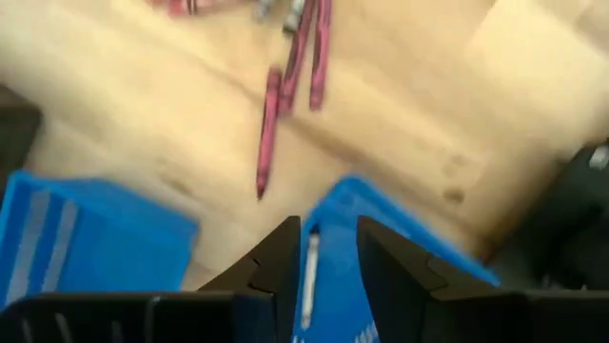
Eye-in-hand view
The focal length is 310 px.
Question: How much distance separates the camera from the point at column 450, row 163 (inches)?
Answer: 8.4 inches.

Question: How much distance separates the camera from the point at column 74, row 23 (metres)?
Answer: 0.211 metres.

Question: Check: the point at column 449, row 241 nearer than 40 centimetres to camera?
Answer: Yes.

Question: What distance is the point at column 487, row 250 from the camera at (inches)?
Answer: 8.9 inches.

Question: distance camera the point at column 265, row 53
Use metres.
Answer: 0.207 metres.

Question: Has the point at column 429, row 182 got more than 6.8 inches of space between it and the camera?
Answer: Yes.

